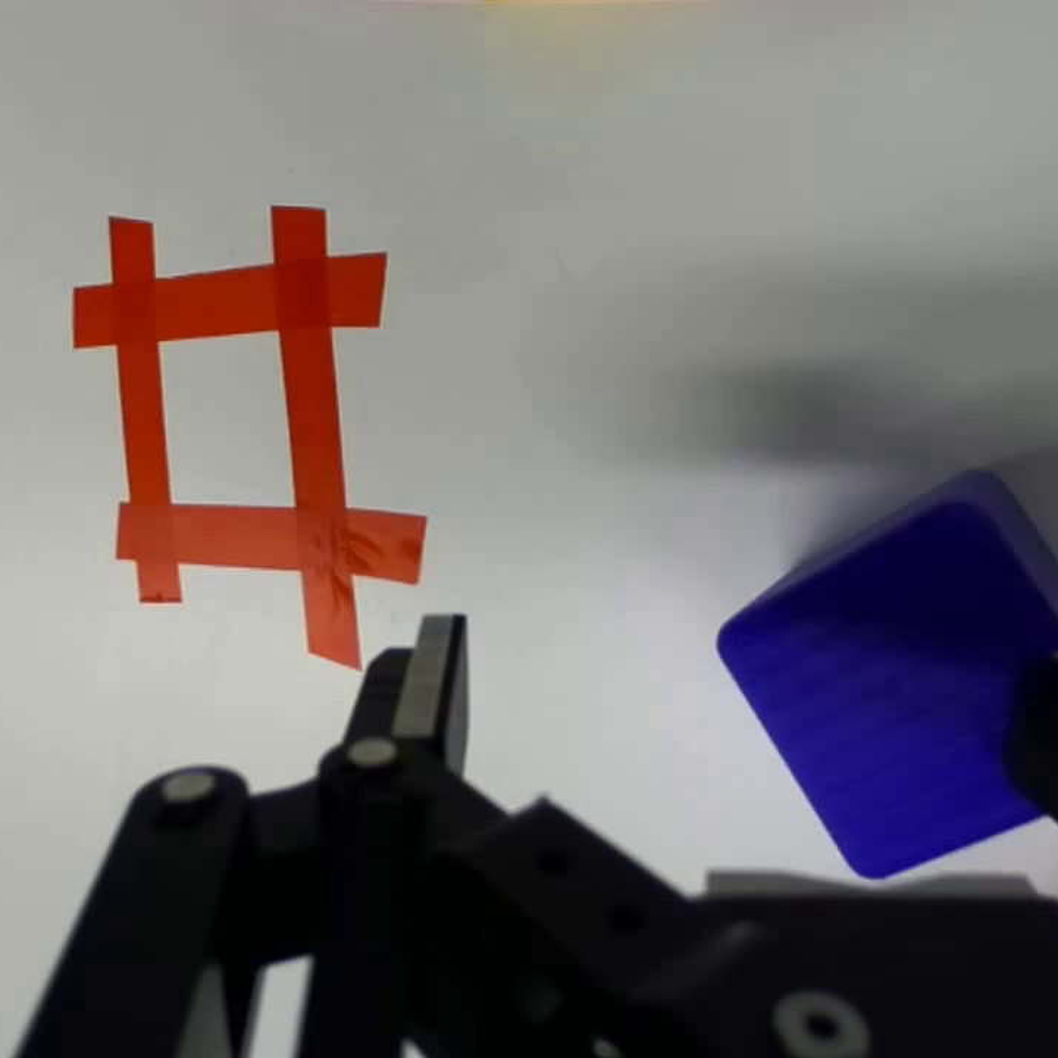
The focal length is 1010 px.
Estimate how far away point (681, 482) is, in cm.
22.5
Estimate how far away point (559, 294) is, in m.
0.233
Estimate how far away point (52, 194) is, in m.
0.309
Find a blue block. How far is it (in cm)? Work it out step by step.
Position in the image: (879, 692)
Opposite edges: (850, 540), (1023, 823)
Apparent span = sqrt((1023 - 850)^2 + (823 - 540)^2) = 332 px
True span: about 5.1 cm
Depth = focal length * true span / apparent span = 1010 * 5.1 / 332 = 15.5 cm
